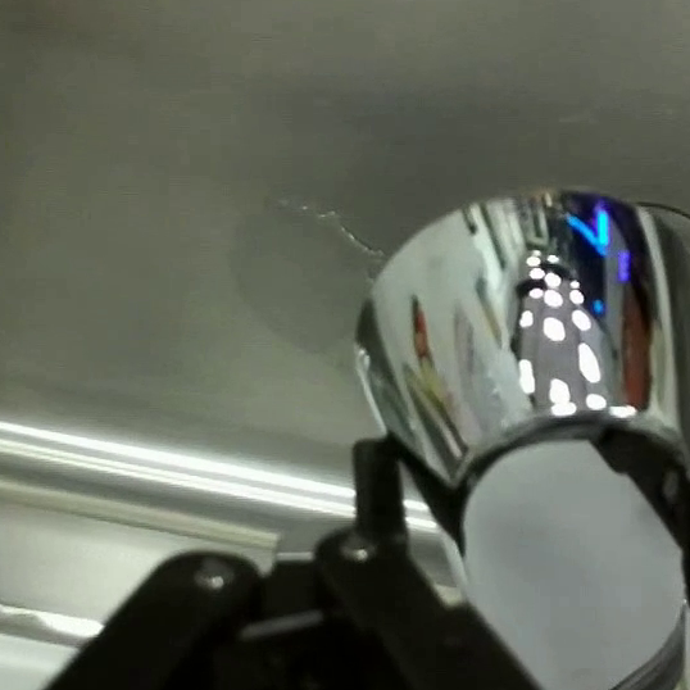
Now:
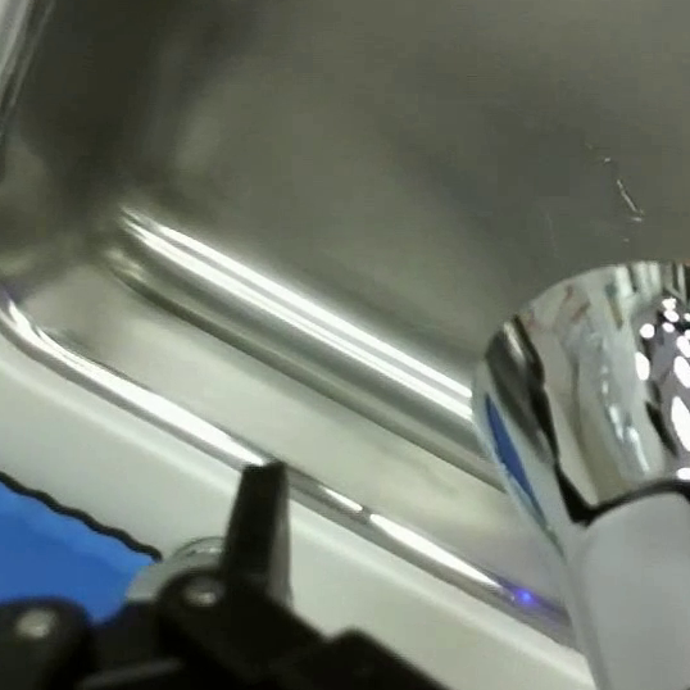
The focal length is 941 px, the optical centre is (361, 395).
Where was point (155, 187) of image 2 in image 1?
out of view
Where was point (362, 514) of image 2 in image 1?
hidden
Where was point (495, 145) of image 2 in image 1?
[223, 234]
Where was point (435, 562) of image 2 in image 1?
hidden
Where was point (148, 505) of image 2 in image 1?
out of view
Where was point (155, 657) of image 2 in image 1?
on the gripper
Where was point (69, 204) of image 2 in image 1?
out of view
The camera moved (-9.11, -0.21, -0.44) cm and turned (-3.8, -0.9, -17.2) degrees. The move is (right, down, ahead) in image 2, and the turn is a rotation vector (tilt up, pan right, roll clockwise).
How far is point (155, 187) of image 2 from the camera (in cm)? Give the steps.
Match in image 1: out of view, so can't triangulate
Depth by eye ≈ 43.9 cm
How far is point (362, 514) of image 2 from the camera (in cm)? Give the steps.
Match in image 1: hidden, so can't triangulate
Depth by eye ≈ 36.9 cm
